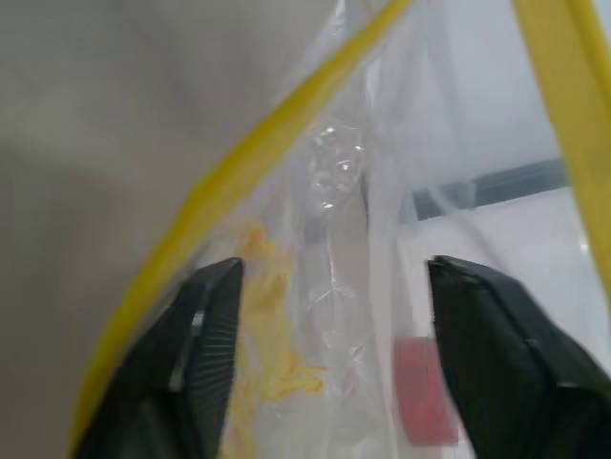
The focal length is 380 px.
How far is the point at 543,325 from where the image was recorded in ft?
0.212

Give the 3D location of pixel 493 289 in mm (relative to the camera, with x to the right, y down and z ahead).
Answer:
(37, 11, 72)

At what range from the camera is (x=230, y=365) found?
0.280ft

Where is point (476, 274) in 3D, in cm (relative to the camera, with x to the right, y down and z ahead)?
(3.7, 0.9, 7.8)

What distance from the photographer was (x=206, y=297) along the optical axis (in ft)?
0.241

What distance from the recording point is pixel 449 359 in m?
0.084

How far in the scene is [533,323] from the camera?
0.065 metres

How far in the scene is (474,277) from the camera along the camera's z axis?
7.7 cm

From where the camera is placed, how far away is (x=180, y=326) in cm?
6.7

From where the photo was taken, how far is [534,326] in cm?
6.4

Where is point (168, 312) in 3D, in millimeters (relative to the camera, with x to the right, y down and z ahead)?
(-26, 16, 73)

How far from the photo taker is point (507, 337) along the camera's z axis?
6.5 cm
